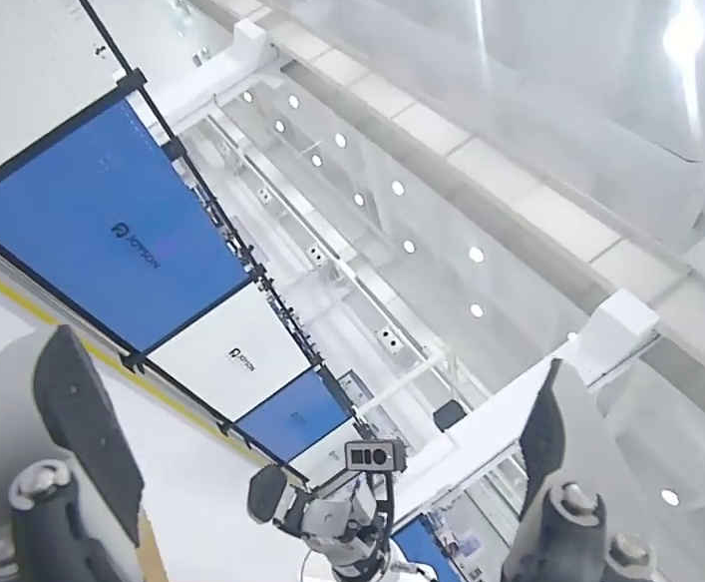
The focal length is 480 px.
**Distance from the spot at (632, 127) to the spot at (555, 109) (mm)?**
1104 millimetres

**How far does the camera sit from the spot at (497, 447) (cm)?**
683.0 centimetres

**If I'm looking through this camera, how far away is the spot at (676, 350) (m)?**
6.694 metres

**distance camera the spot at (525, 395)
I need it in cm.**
708.8 centimetres

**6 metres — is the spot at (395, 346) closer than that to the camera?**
no

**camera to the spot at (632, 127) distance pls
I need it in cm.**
670.0 centimetres

